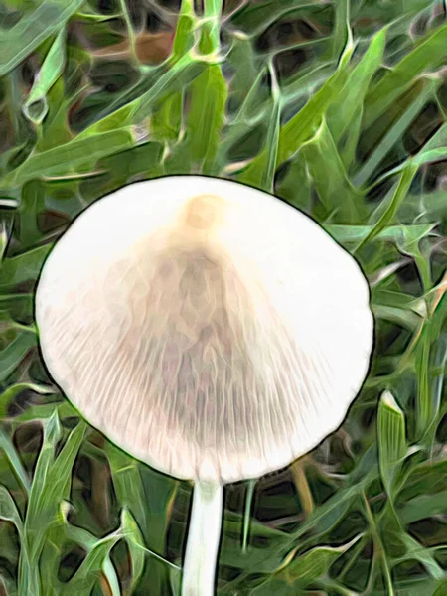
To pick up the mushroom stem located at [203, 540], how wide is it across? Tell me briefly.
Just about 0.3 centimeters.
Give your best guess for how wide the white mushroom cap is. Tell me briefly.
Roughly 2.7 centimeters.
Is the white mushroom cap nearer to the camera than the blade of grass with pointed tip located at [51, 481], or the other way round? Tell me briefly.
Looks like the white mushroom cap.
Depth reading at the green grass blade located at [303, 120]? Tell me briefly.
The camera is 11.6 centimeters from the green grass blade located at [303, 120].
